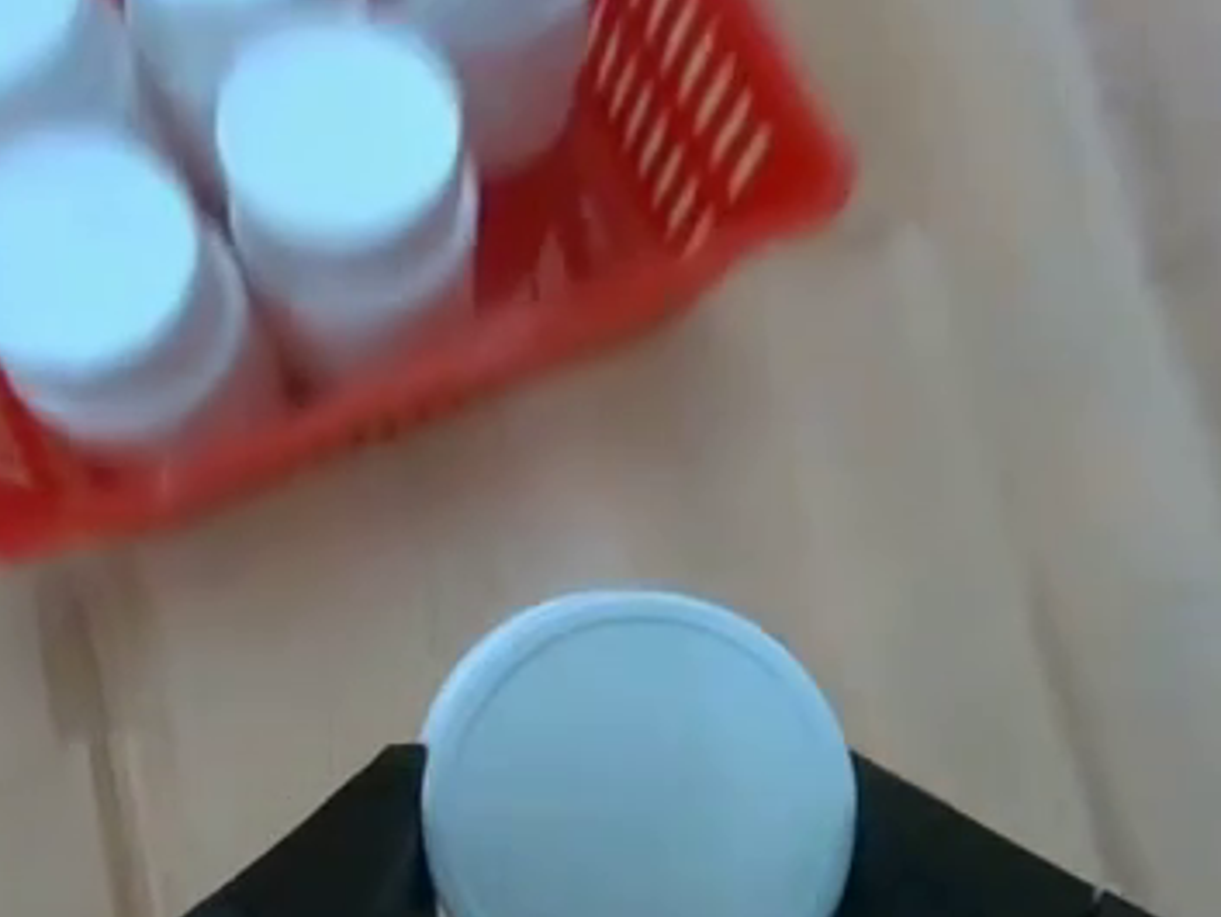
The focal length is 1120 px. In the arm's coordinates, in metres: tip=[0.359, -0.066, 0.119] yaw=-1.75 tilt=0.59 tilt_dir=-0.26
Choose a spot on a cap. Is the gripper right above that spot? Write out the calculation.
Cap: at (638, 787)
Going straight down, the gripper lands at: (626, 799)
Gap right in the picture ≈ -0.001 m
Gap up in the picture ≈ 0.000 m
Picture right, in the arm's axes = (cos(yaw), sin(yaw)) = (cos(-1.75), sin(-1.75)) = (-0.178, -0.984)
Picture up, in the arm's axes = (-sin(yaw), cos(yaw)) = (0.984, -0.178)
Move = gap right · picture right + gap up · picture up = -0.001 · (-0.178, -0.984) + 0.000 · (0.984, -0.178) = (0.000, 0.001) m
New position = tip + move = (0.359, -0.066) + (0.000, 0.001) = (0.359, -0.065) m
Length of the move = √(0.000² + 0.001²) = 0.001 m
Lined up (within 0.02 m)? 0.001 < 0.02, so yes
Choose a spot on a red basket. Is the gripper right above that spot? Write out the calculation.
Red basket: at (693, 171)
Going straight down, the gripper lands at: (626, 799)
Gap right in the picture ≈ 0.029 m
Gap up in the picture ≈ 0.128 m
Picture right, in the arm's axes = (cos(yaw), sin(yaw)) = (cos(-1.75), sin(-1.75)) = (-0.178, -0.984)
Picture up, in the arm's axes = (-sin(yaw), cos(yaw)) = (0.984, -0.178)
Move = gap right · picture right + gap up · picture up = 0.029 · (-0.178, -0.984) + 0.128 · (0.984, -0.178) = (0.121, -0.051) m
New position = tip + move = (0.359, -0.066) + (0.121, -0.051) = (0.480, -0.117) m
Length of the move = √(0.121² + (-0.051)²) = 0.131 m
Lined up (within 0.02 m)? 0.131 ≥ 0.02, so no
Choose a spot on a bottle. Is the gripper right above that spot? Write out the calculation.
Bottle: at (91, 278)
Going straight down, the gripper lands at: (626, 799)
Gap right in the picture ≈ -0.070 m
Gap up in the picture ≈ 0.077 m
Picture right, in the arm's axes = (cos(yaw), sin(yaw)) = (cos(-1.75), sin(-1.75)) = (-0.178, -0.984)
Picture up, in the arm's axes = (-sin(yaw), cos(yaw)) = (0.984, -0.178)
Move = gap right · picture right + gap up · picture up = -0.070 · (-0.178, -0.984) + 0.077 · (0.984, -0.178) = (0.088, 0.055) m
New position = tip + move = (0.359, -0.066) + (0.088, 0.055) = (0.447, -0.011) m
Length of the move = √(0.088² + 0.055²) = 0.104 m
Lined up (within 0.02 m)? 0.104 ≥ 0.02, so no
